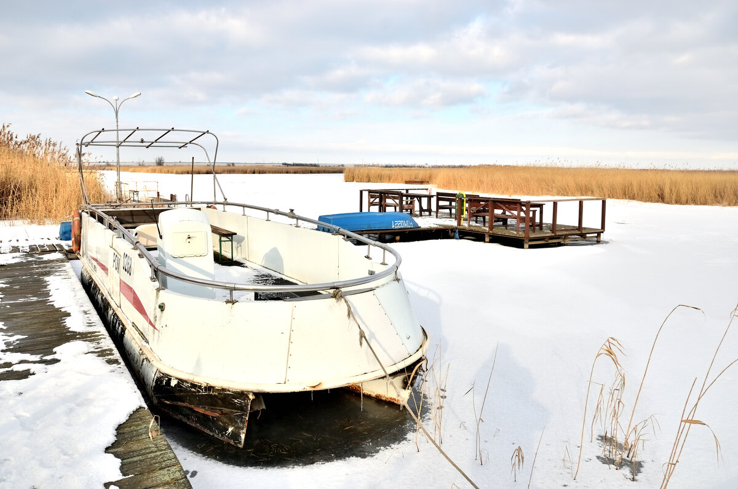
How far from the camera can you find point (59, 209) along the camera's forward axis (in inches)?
618

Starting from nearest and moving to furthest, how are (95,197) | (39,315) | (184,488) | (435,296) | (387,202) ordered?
(184,488)
(39,315)
(435,296)
(95,197)
(387,202)

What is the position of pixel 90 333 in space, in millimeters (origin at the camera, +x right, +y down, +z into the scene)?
(-2803, 896, 5633)

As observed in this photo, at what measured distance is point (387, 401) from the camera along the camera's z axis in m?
4.69

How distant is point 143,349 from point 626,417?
3930mm

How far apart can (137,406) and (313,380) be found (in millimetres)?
1305

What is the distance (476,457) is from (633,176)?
81.8ft

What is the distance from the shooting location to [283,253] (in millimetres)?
6789

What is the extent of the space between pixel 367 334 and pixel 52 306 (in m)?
4.54

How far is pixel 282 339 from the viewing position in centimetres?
380

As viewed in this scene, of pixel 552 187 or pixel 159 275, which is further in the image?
pixel 552 187

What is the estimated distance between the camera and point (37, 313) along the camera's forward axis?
6.31m

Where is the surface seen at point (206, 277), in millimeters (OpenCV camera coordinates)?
(-1537, 314, 5297)

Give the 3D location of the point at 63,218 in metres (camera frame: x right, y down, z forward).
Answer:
(-8.53, -0.74, 15.63)

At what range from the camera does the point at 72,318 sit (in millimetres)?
6117

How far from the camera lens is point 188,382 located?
13.1ft

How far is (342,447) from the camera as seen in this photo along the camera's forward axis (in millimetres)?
3984

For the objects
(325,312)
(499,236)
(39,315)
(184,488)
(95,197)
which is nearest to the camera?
(184,488)

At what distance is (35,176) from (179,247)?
533 inches

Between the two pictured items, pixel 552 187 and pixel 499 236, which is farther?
pixel 552 187

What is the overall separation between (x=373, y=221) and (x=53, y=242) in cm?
688

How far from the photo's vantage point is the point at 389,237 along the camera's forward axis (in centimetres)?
1376

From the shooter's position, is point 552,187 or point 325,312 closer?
point 325,312
